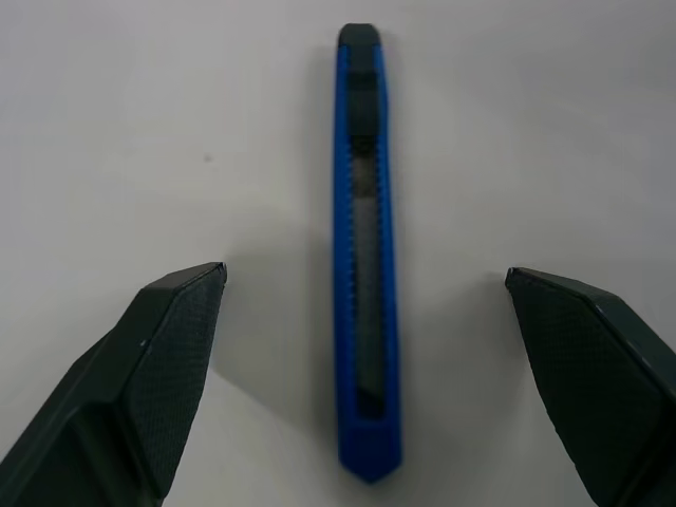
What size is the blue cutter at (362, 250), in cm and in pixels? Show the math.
Physical size ≈ 11.5 cm
Endpoints: (355, 24), (370, 481)
Size in the image = √((370 - 355)² + (481 - 24)²) = 457 px
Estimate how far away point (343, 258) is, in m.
0.097
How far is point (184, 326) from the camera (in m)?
0.075
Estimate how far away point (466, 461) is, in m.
0.093
